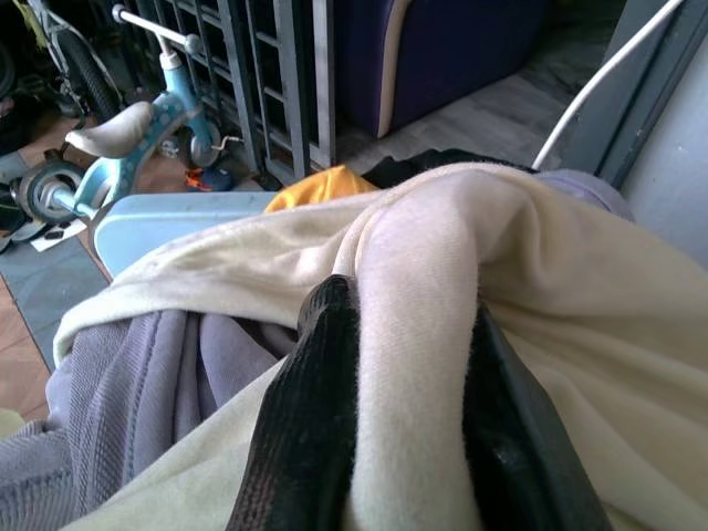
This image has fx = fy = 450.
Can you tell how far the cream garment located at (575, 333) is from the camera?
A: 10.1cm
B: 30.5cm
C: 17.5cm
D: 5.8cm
A
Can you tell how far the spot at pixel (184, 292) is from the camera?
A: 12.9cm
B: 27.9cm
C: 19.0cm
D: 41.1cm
A
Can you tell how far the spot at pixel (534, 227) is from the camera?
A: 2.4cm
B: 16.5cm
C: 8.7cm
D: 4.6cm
C
